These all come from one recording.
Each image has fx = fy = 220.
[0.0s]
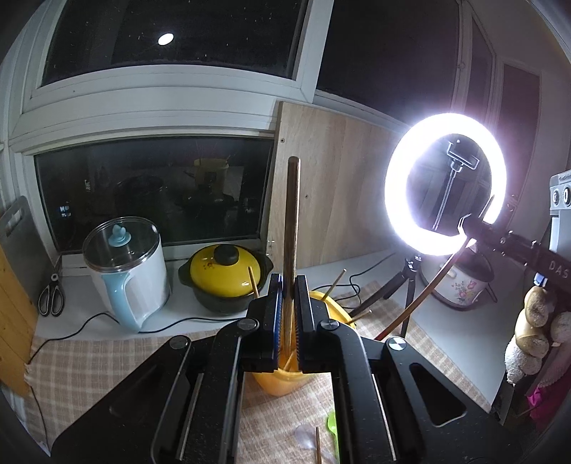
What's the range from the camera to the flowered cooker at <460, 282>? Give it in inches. Depth: 18.7 inches.
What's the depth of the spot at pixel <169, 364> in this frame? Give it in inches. About 2.1 inches.
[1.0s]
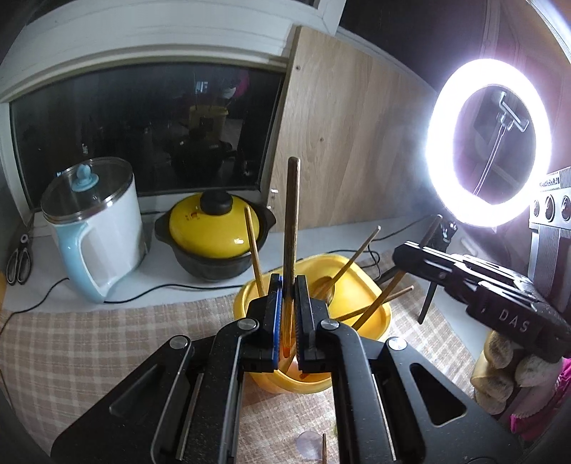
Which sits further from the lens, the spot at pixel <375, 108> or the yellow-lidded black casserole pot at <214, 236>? The spot at pixel <375, 108> is deeper.
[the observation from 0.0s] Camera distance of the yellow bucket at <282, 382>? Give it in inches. Estimated at 9.1 inches.
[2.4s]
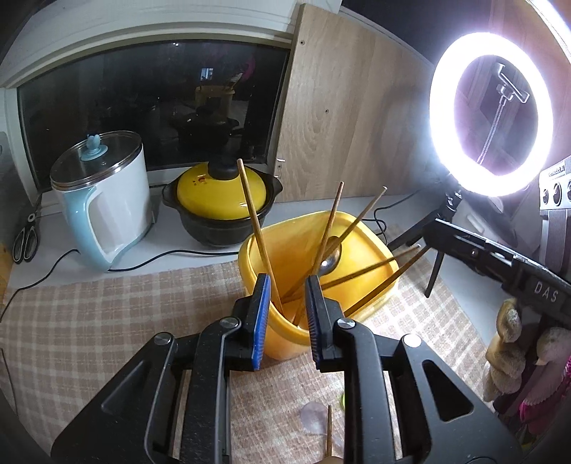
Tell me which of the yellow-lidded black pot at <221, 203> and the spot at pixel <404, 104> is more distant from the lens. Probably the spot at pixel <404, 104>.
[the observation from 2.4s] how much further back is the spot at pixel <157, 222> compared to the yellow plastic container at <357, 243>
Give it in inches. About 4.5 inches further away.
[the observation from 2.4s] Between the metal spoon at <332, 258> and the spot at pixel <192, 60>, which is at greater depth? The spot at pixel <192, 60>, I'd say.
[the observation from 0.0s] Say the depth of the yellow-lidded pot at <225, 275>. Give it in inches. Roughly 15.4 inches from the viewpoint.
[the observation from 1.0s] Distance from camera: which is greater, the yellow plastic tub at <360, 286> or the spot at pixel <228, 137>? the spot at pixel <228, 137>
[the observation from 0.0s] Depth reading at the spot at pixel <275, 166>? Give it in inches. It's roughly 17.7 inches from the lens.
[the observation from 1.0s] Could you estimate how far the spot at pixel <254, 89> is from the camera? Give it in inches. Its depth is about 14.8 inches.
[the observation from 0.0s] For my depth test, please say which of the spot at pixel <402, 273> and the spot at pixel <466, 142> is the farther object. The spot at pixel <402, 273>, by depth.
